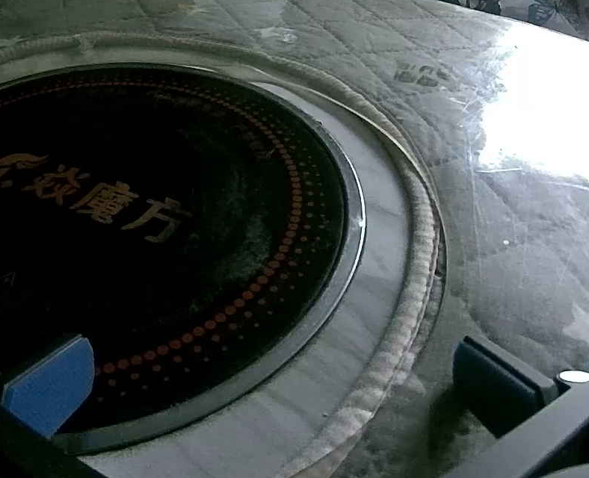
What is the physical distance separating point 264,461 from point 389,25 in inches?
12.71

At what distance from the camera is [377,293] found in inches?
7.26

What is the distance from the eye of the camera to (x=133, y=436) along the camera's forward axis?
0.453 feet

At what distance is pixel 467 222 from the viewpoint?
0.211m

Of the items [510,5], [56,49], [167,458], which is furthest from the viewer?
[510,5]

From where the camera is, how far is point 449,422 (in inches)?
5.73

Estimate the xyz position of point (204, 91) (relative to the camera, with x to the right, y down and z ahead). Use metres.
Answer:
(-0.047, -0.077, 0.281)

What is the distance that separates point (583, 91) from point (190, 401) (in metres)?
0.311

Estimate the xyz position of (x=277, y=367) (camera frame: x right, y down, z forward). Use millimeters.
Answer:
(-5, 38, 159)

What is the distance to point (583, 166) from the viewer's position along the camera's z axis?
9.83 inches

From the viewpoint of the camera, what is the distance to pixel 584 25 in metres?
1.359

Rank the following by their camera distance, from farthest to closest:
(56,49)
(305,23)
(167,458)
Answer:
(305,23), (56,49), (167,458)

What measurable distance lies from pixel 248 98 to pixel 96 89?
0.083 metres

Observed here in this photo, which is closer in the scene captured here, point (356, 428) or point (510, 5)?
point (356, 428)

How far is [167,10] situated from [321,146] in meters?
0.201

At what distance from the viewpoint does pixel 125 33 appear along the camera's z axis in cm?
33.4

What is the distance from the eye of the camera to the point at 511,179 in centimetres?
23.7

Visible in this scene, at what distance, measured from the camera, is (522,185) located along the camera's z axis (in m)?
0.233

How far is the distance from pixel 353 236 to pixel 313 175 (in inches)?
1.56

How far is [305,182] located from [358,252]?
0.045m

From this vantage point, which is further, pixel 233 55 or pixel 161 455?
pixel 233 55

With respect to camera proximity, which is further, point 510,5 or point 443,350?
point 510,5

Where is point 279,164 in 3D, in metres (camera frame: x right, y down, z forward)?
(-0.007, -0.032, 0.237)
